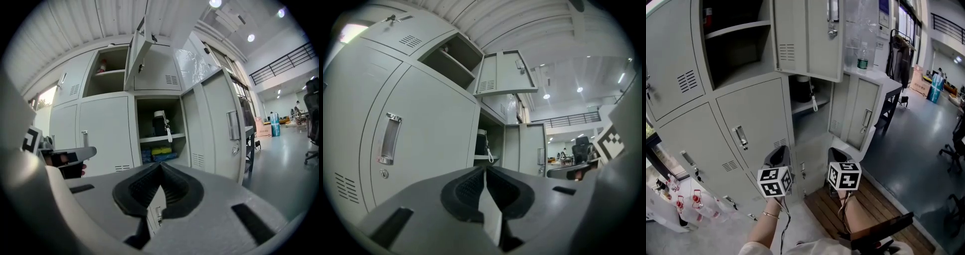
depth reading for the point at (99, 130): 0.28 meters
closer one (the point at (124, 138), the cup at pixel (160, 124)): the point at (124, 138)
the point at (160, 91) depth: 0.37 meters
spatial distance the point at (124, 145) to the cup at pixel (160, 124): 0.23 meters
